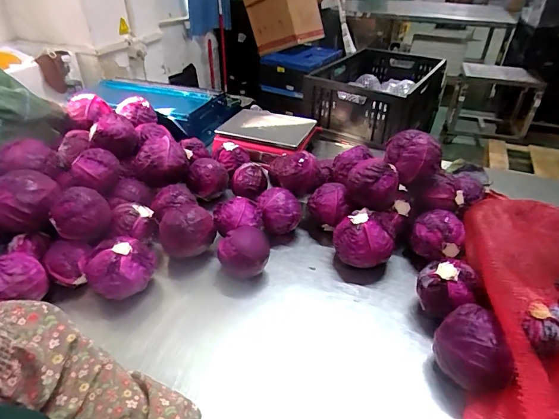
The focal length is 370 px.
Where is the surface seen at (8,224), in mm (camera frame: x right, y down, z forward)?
(-590, 33, 811)

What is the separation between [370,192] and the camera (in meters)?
0.840

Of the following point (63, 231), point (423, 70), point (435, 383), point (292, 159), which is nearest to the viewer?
point (435, 383)

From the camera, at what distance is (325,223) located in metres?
0.953

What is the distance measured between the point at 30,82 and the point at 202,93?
0.752 m

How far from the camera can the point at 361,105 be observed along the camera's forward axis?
4.551ft

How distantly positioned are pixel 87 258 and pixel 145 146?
348mm

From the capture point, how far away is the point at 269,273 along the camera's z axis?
0.885m

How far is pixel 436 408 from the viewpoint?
2.046 feet

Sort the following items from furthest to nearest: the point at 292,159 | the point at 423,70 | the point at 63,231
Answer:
the point at 423,70
the point at 292,159
the point at 63,231

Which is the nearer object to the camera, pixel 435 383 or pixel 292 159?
pixel 435 383

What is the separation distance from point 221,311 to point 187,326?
0.246 feet

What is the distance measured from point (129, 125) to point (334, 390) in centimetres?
84.9

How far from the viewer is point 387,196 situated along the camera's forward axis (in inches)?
32.93

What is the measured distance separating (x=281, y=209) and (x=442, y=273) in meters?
0.384

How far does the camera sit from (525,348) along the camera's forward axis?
0.553 metres

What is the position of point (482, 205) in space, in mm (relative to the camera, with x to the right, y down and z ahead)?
(484, -11, 887)

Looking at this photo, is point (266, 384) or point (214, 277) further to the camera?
point (214, 277)

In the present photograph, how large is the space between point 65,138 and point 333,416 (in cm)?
98.5

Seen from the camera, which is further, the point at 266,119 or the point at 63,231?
the point at 266,119

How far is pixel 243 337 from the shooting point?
0.749 meters

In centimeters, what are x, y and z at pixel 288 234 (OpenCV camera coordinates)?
(2.5, 6.7, 100.7)

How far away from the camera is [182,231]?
2.798 ft
